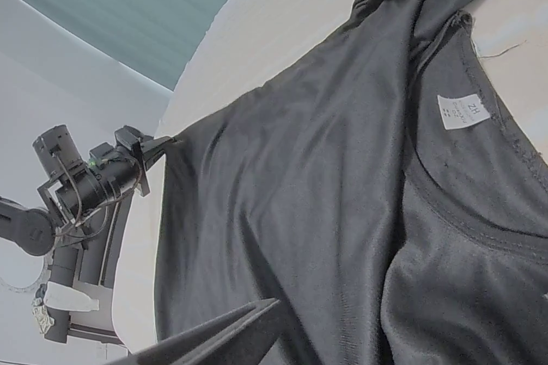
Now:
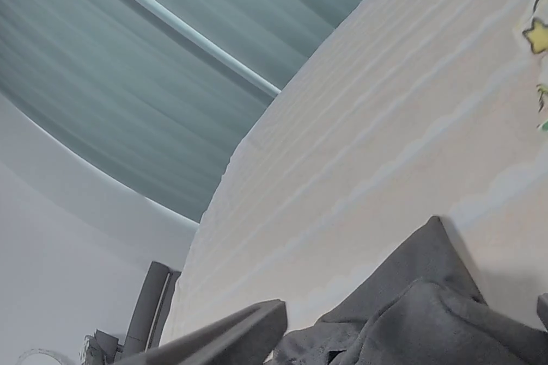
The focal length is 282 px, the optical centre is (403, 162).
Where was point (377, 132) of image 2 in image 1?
out of view
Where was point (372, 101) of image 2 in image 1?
out of view
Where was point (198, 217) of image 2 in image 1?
[171, 85]
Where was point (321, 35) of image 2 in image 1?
out of view
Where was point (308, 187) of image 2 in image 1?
out of view
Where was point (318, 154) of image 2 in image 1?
out of view
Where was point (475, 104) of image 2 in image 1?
out of view
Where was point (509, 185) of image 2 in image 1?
out of view
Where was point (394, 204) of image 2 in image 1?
out of view
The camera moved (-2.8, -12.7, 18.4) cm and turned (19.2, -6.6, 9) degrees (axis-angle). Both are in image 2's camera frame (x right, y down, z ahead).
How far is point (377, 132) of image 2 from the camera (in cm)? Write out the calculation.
In image 1: out of view, so can't triangulate
Depth ≈ 26.9 cm
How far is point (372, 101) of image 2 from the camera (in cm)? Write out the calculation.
In image 1: out of view, so can't triangulate
Depth ≈ 32.1 cm
